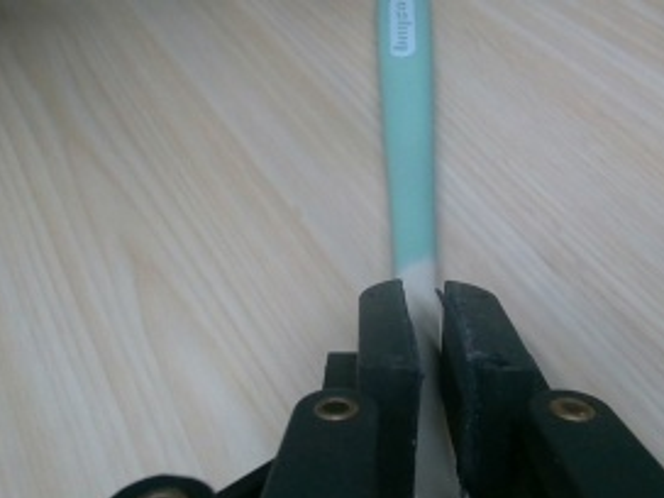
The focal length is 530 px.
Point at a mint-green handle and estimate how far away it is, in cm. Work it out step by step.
Position in the image: (401, 155)
Opposite edges: (385, 136), (433, 135)
Size in pixels = √((433 - 385)² + (136 - 135)²) = 48 px
Physical size ≈ 1.3 cm
Distance = focal length · physical size / size in pixels = 530 · 1.3 / 48 = 14.4 cm
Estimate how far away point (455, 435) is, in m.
0.08
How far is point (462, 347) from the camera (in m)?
0.08
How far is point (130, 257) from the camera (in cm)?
13.3
